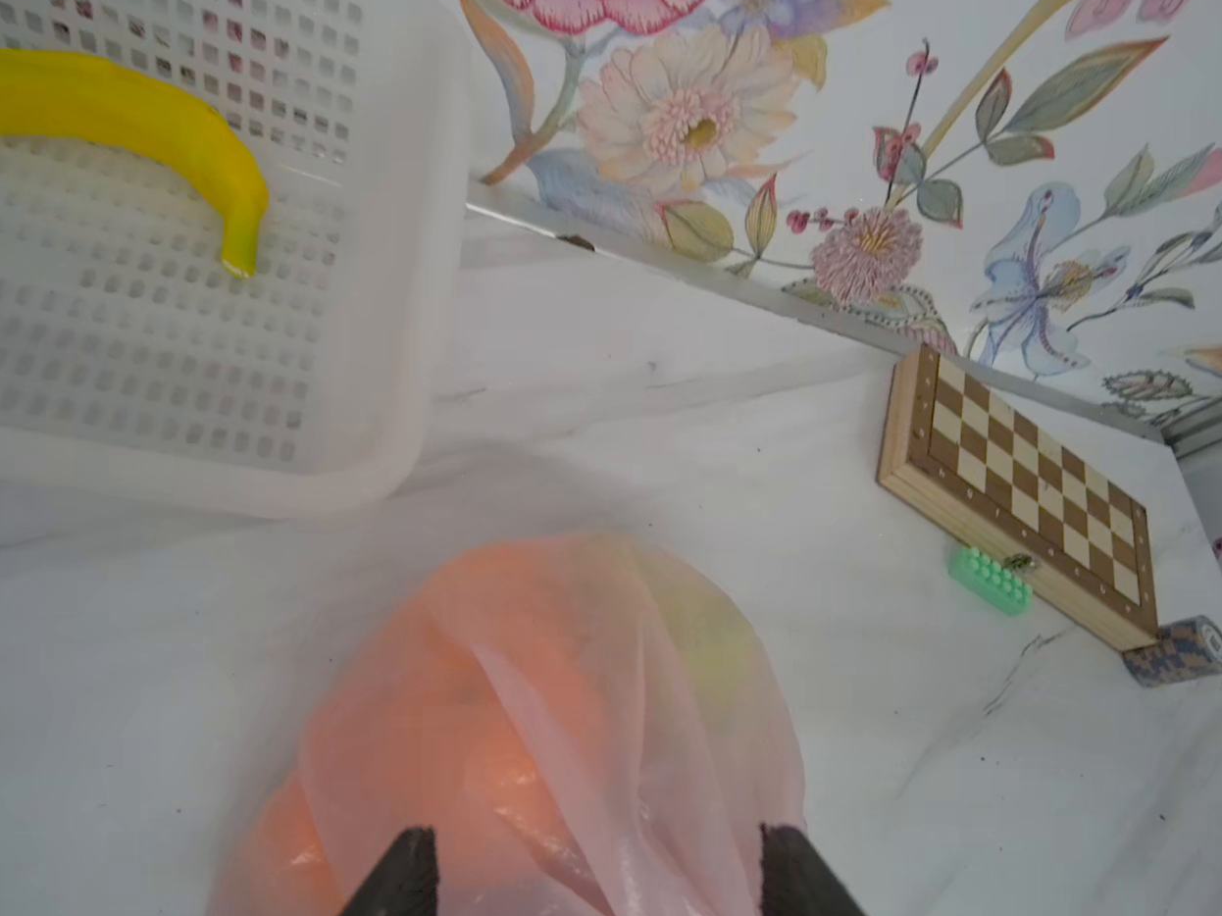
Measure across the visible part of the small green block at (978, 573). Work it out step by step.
Physical size ≈ 6.5 cm
Opposite edges: (950, 556), (1030, 606)
Size in the image = √((1030 − 950)² + (606 − 556)²) = 94 px
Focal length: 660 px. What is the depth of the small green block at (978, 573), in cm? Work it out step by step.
Depth = focal length × physical size ÷ size in the image = 660 × 6.5 ÷ 94 = 45.6 cm
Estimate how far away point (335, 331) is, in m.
0.341
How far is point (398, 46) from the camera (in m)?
0.322
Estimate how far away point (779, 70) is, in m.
0.404
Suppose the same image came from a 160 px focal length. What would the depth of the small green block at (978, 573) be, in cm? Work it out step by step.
Depth = focal length × physical size ÷ size in the image = 160 × 6.5 ÷ 94 = 11.1 cm
